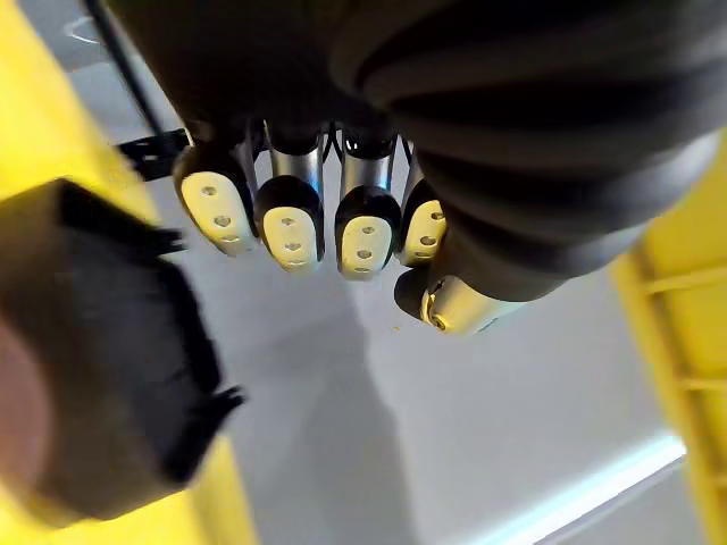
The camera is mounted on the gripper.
the spot at (106,363) to the spot at (586,384) straight line (centimeters)	91.8
the spot at (218,263) distance to camera (centimeters)	70.3
greater camera distance (the spot at (425,169), the spot at (586,384))	spot at (586,384)
camera-to-spot at (427,526) distance (centimeters)	70.6
the spot at (427,526) → the spot at (304,366) length (centimeters)	41.7
point-to-point distance the spot at (425,169)–the spot at (466,450) (centimeters)	79.8
the spot at (466,450) depth from viewpoint (centimeters)	74.0
measured depth of the spot at (304,366) (centimeters)	70.4
